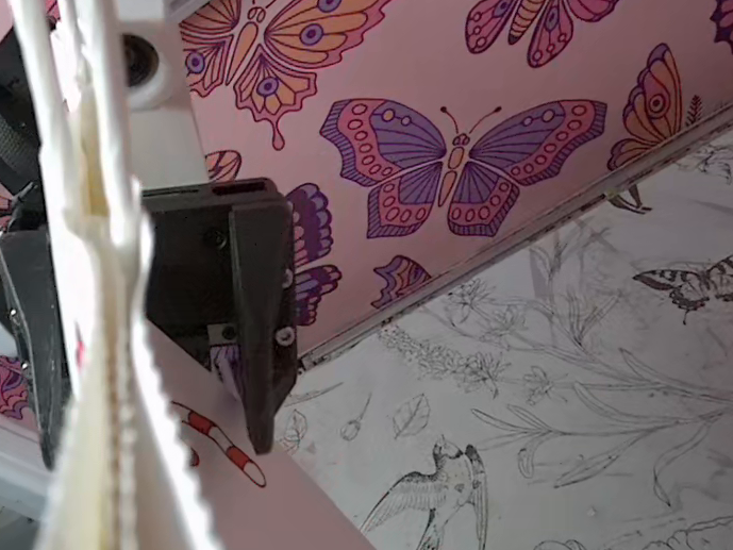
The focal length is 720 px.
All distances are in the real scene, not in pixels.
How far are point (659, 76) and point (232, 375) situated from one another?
2.409 feet

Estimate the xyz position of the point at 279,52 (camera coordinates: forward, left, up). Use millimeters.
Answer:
(722, 89, 206)

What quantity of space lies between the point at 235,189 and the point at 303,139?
20.49 inches

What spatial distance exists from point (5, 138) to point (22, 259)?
0.10m

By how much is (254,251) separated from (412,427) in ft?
1.69

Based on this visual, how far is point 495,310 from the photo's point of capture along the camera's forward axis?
782mm

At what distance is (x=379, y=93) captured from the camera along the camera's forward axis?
2.559ft

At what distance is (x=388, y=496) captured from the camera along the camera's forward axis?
0.67 m

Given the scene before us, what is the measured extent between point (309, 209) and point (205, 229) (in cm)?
57.8

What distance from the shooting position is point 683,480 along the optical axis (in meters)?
0.60

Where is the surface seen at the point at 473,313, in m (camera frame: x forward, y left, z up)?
(0.789, -0.092, -0.035)

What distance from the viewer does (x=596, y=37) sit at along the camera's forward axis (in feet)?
2.74

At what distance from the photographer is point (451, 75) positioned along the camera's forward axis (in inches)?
31.47

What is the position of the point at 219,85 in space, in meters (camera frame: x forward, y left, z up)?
(0.715, 0.147, 0.178)

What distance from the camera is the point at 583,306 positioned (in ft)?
2.44

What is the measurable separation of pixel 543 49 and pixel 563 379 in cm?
31.7

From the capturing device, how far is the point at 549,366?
2.337 feet

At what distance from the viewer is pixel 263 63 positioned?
2.365 ft
